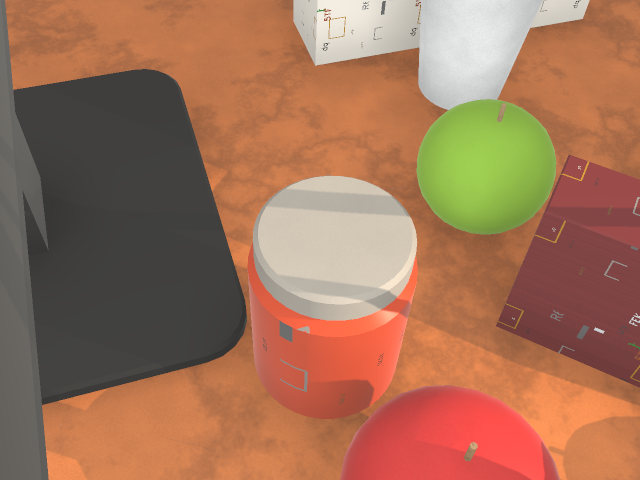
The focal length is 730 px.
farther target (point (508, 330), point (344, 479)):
Point (508, 330).
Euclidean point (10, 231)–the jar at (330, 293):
109 mm.
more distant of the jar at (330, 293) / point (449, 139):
Point (449, 139).
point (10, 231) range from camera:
236 mm.
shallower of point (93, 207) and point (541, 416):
Point (541, 416).
